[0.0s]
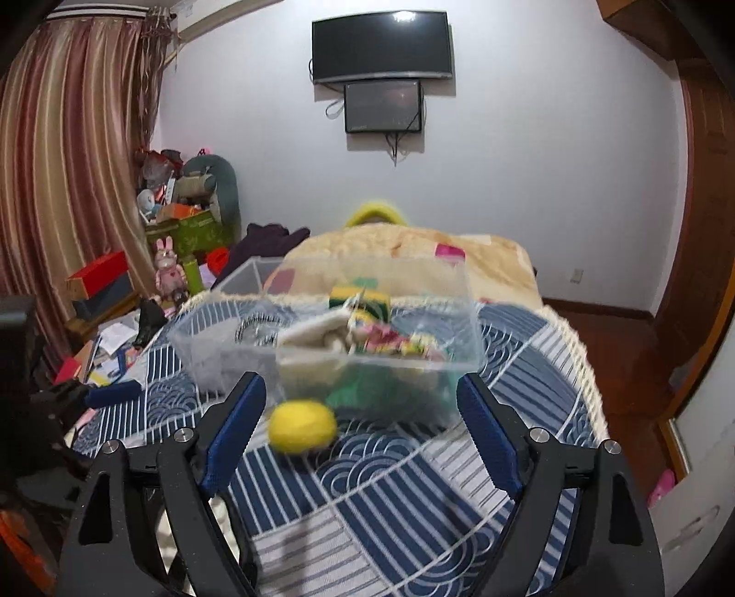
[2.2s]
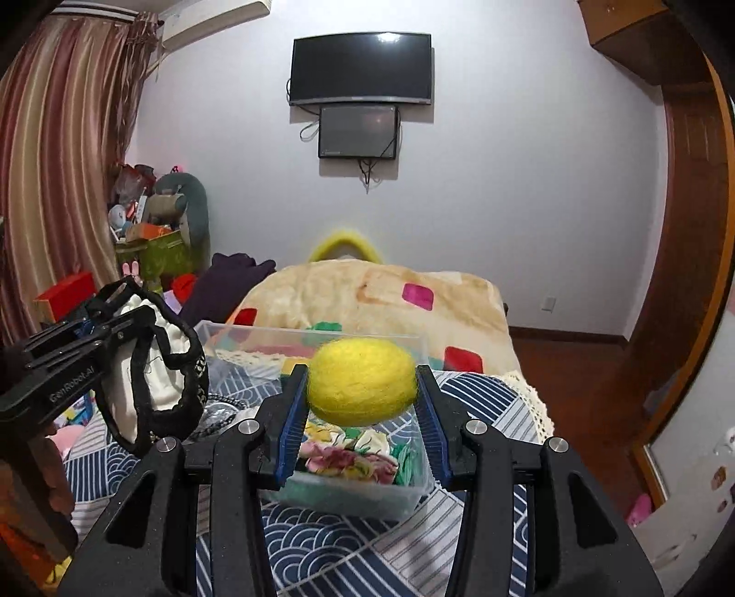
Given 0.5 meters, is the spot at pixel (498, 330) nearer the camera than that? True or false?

false

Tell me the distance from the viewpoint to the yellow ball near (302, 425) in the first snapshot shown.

about 0.166 meters

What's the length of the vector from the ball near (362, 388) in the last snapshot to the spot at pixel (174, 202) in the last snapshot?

about 1.780 meters

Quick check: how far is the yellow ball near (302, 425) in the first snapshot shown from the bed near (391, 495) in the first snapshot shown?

about 0.075 meters

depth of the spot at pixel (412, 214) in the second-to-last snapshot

about 1.484 meters

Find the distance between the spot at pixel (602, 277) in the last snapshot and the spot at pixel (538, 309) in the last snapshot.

about 0.541 meters

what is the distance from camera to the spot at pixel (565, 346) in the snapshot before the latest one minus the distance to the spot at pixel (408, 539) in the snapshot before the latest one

about 0.111 meters

